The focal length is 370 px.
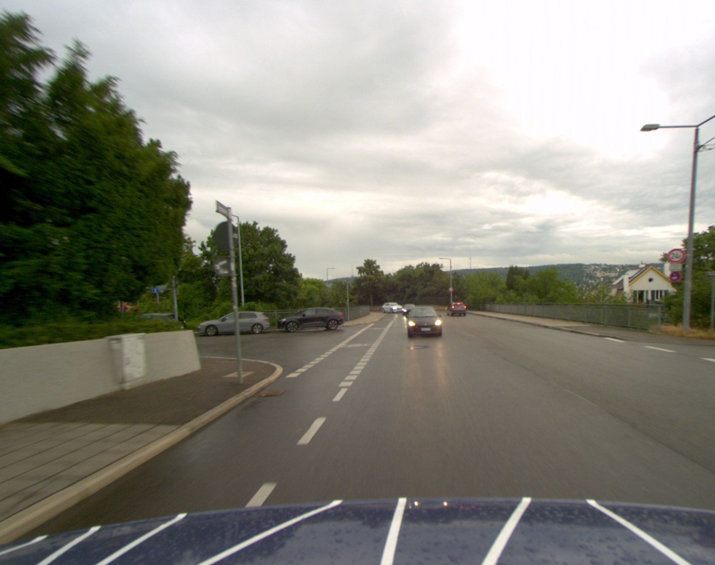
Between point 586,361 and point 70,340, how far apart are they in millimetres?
11449

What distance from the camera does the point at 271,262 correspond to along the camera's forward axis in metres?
30.5

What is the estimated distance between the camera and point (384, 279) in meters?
75.7

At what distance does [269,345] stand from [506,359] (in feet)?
37.5

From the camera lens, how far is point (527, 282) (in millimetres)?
46355

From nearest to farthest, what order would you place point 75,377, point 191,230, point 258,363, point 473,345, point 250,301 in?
point 75,377 < point 191,230 < point 258,363 < point 473,345 < point 250,301

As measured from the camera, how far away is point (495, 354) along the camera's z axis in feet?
36.4

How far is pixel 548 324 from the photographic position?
69.3 ft

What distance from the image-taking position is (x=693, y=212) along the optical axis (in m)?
13.3

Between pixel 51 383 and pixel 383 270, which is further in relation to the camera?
pixel 383 270

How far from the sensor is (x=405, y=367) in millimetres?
9862

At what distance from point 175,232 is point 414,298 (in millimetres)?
65264

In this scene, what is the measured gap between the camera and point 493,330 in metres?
19.9

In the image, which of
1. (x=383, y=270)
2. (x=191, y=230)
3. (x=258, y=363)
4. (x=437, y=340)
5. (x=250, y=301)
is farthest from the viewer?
(x=383, y=270)

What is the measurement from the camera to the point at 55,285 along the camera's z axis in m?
6.90

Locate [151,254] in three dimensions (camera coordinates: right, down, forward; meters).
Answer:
(-4.42, -0.57, 8.83)

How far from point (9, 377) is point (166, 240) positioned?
450 cm

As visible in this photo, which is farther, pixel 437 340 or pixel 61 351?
pixel 437 340

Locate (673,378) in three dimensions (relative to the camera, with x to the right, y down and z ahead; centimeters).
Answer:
(667, 200, 681)

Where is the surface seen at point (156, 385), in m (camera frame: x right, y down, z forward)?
(-4.10, 2.19, 8.12)

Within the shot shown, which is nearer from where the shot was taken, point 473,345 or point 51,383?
point 51,383

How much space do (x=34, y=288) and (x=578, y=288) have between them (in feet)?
157

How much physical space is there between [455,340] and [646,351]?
6981mm
